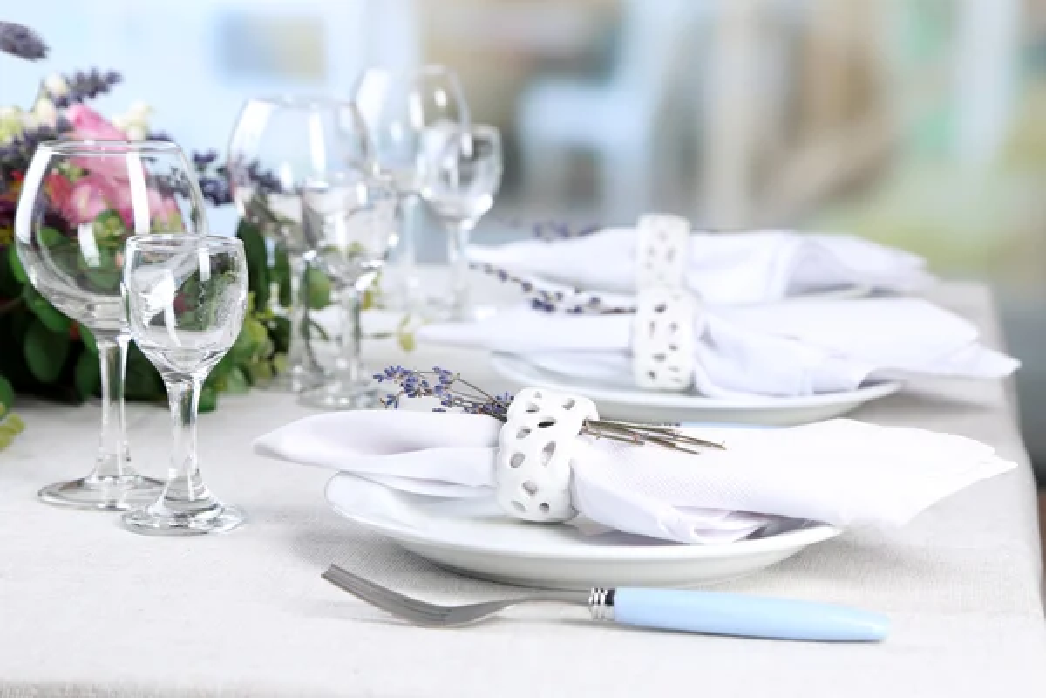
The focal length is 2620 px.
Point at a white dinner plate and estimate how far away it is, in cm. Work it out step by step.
Location: (553, 543)
Edges: (337, 512), (839, 533)
Apparent size = √((839 - 337)² + (533 - 512)²) = 502 px
True size ≈ 19.3 cm
Depth = focal length × true size / apparent size = 2620 × 19.3 / 502 = 100.7 cm
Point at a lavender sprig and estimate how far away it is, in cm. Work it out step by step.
Location: (501, 409)
Edges: (375, 377), (724, 447)
Apparent size = √((724 - 375)² + (447 - 377)²) = 356 px
True size ≈ 15.0 cm
Depth = focal length × true size / apparent size = 2620 × 15.0 / 356 = 110.4 cm
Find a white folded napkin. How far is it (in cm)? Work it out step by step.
Location: (663, 479)
Edges: (255, 447), (1008, 468)
Apparent size = √((1008 - 255)² + (468 - 447)²) = 753 px
True size ≈ 29.8 cm
Depth = focal length × true size / apparent size = 2620 × 29.8 / 753 = 103.7 cm
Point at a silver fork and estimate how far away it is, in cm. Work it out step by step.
Location: (647, 613)
Edges: (323, 576), (888, 623)
Apparent size = √((888 - 323)² + (623 - 576)²) = 567 px
True size ≈ 20.7 cm
Depth = focal length × true size / apparent size = 2620 × 20.7 / 567 = 95.7 cm
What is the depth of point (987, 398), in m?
1.390
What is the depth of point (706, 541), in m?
1.009
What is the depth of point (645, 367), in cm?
130.5
